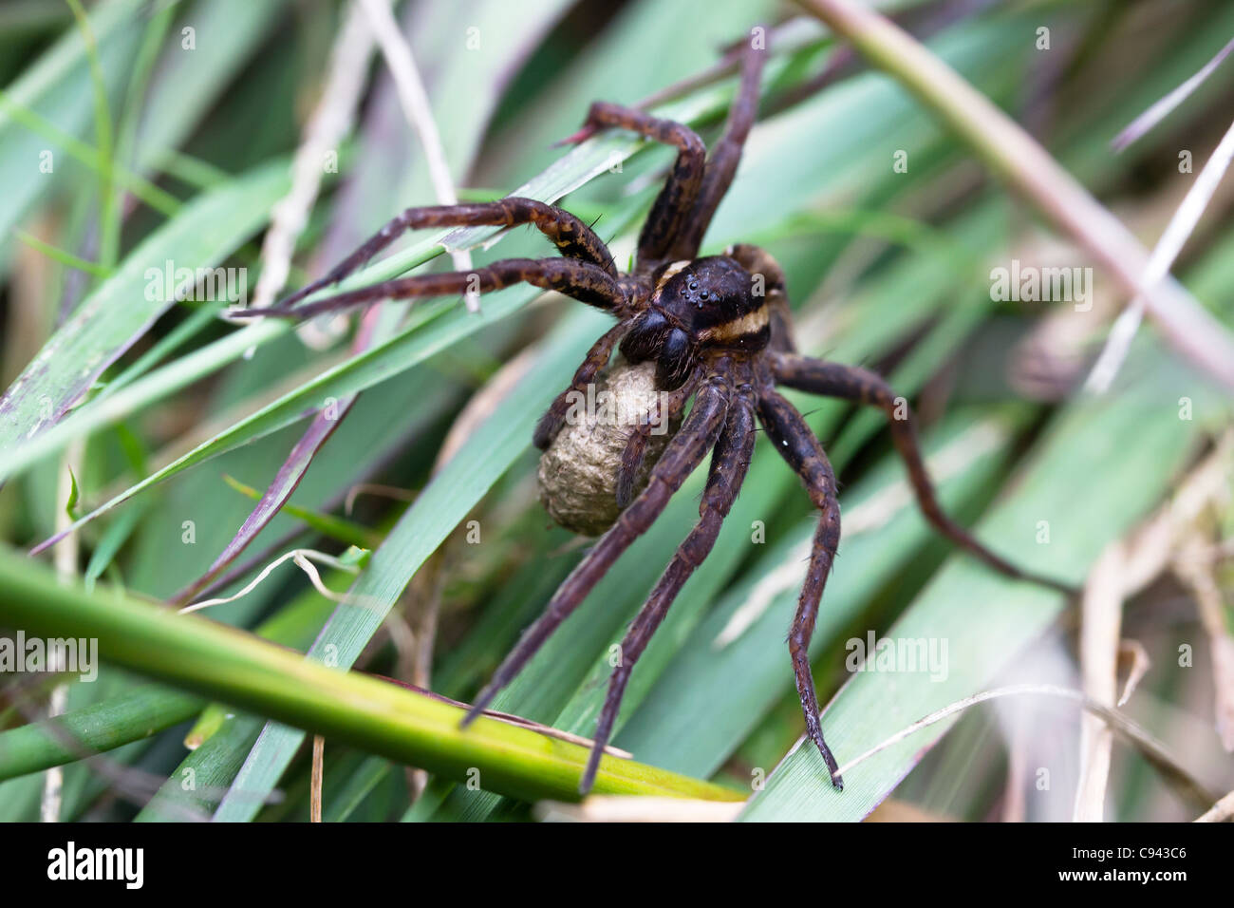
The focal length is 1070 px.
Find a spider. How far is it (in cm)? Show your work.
Pixel: (694, 364)
Edges: (564, 141), (842, 784)
Apparent size = √((842 − 564)² + (784 − 141)²) = 701 px
Physical size ≈ 4.5 cm
Distance from the camera = focal length × physical size ÷ apparent size = 1070 × 4.5 ÷ 701 = 6.9 cm
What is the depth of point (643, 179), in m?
0.076
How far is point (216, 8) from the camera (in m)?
0.087
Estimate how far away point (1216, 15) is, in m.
0.095
